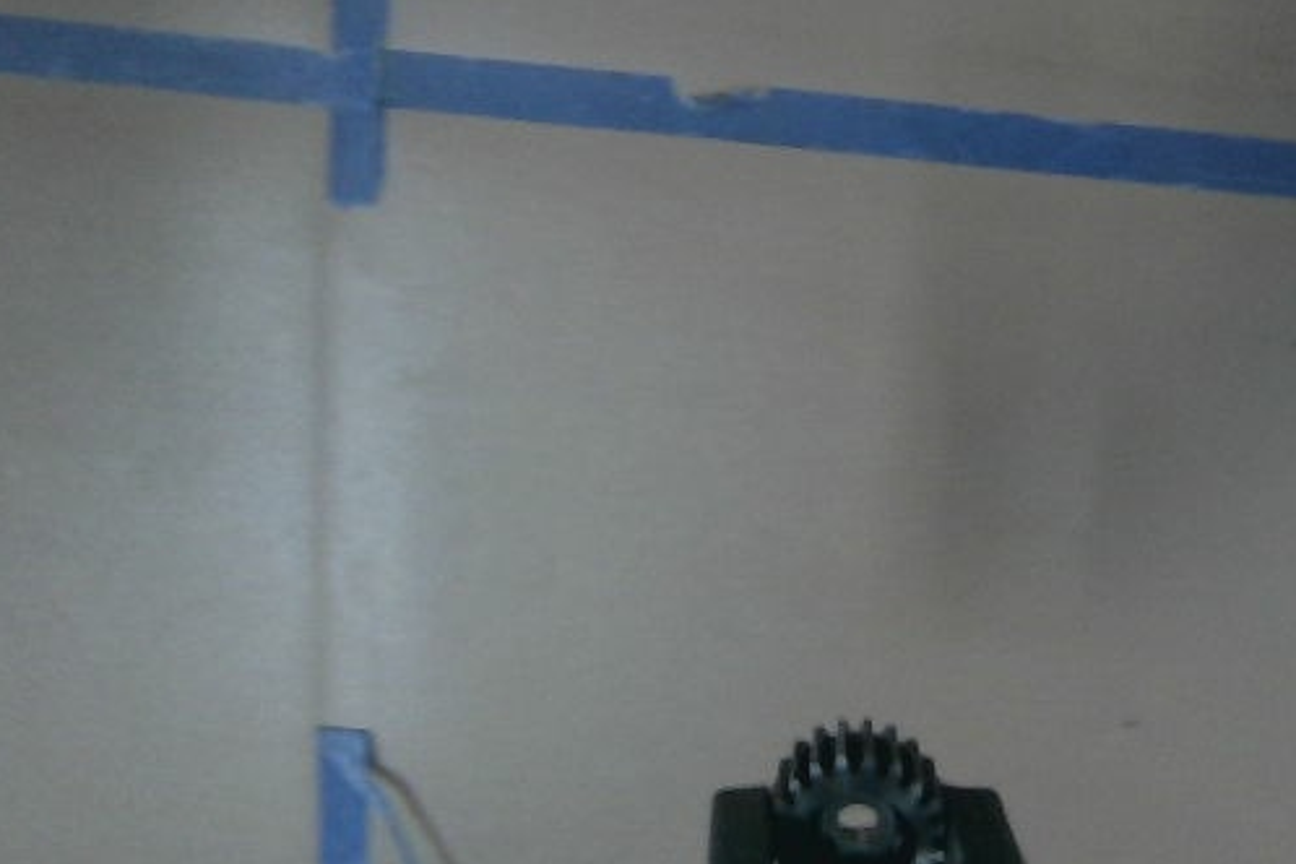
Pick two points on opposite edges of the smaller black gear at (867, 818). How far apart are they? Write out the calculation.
True size ~ 2.2 cm
Edges: (774, 818), (943, 818)
Size in the image = 943 - 774 = 169 px
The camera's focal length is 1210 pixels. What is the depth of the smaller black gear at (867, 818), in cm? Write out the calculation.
Distance = focal length * true size / size in the image = 1210 * 2.2 / 169 = 15.8 cm
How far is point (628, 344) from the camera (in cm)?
22.3
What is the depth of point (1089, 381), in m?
0.226
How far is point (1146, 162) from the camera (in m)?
0.218
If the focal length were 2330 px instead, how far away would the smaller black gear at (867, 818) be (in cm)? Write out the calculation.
Distance = focal length * true size / size in the image = 2330 * 2.2 / 169 = 30.3 cm
